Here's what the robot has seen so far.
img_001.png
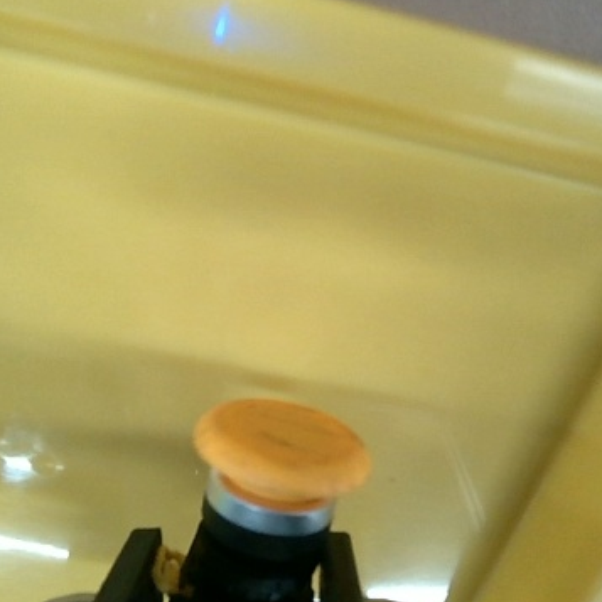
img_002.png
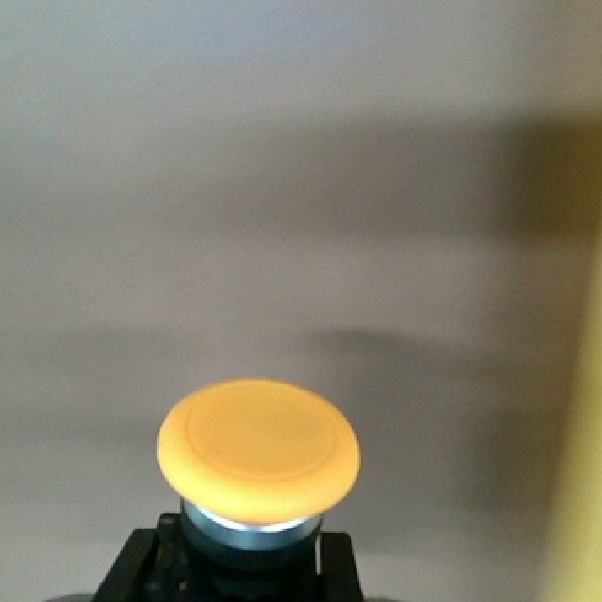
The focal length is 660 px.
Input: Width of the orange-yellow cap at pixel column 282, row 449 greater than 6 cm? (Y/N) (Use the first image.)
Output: N.
